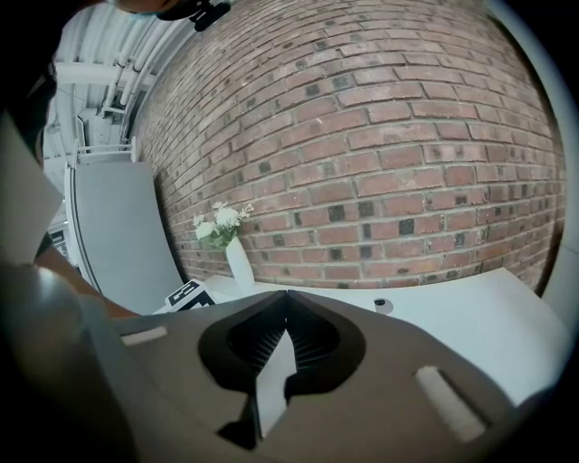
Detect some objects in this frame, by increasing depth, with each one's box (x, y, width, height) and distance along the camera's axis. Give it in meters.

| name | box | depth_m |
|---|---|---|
| white flower bouquet | [194, 202, 59, 48] | 0.392 |
| white vase | [225, 237, 29, 56] | 0.478 |

